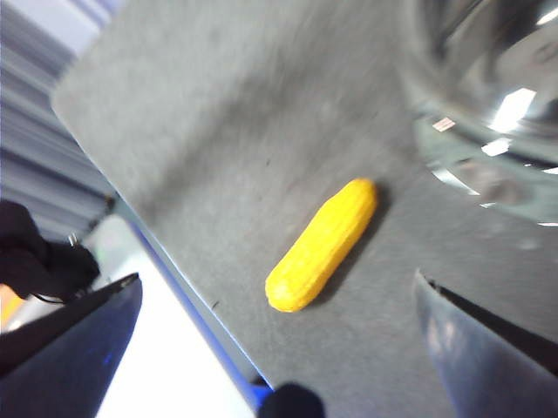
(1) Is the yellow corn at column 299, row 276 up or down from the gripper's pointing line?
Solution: Down.
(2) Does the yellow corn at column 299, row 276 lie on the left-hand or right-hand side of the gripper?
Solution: Right.
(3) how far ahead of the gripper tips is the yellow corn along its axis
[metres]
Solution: 0.165 m.
